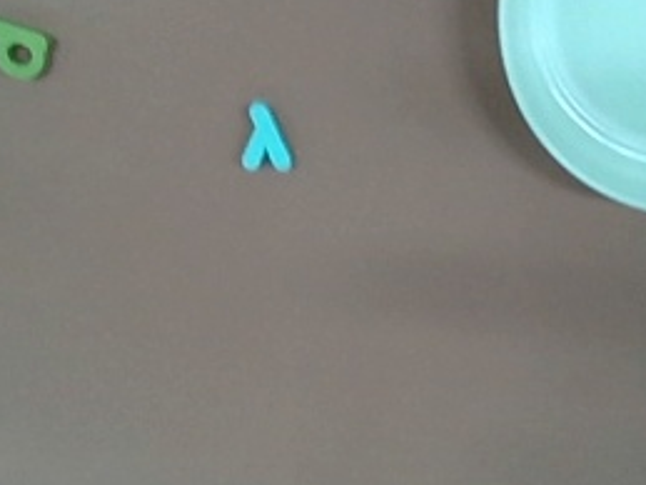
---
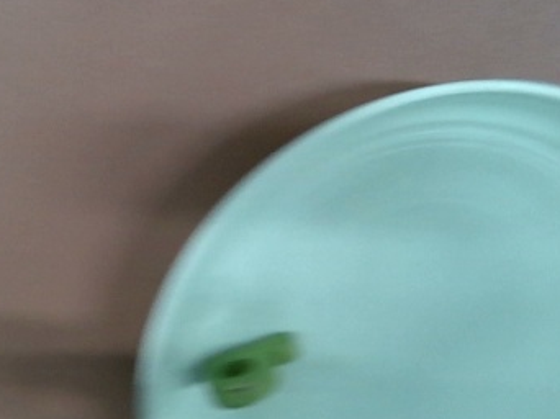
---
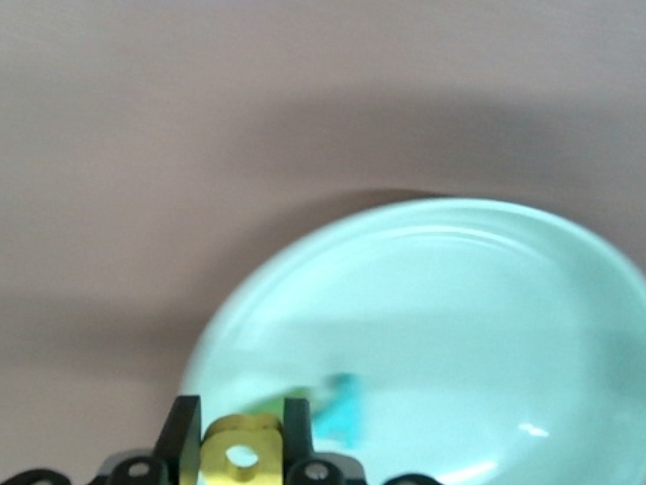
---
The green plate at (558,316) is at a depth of 23.4 centimeters.
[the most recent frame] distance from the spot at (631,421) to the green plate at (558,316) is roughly 5.9 centimeters
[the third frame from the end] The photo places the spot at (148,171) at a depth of 48.1 centimeters.
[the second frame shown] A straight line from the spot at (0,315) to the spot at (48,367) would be 2.5 centimeters long.
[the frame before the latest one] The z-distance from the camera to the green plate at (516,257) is 22.9 centimeters.
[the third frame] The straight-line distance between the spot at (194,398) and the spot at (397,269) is 9.8 centimeters.
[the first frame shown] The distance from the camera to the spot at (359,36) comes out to 44.9 centimeters.
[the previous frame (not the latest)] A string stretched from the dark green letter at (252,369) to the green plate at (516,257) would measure 9.8 centimeters.
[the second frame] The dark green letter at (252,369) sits 20.8 centimeters from the camera.
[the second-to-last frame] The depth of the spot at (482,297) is 23.1 centimeters.
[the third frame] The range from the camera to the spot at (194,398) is 15.5 centimeters.
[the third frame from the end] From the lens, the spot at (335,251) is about 49.4 centimeters away.
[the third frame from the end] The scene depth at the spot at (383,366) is 52.0 centimeters.
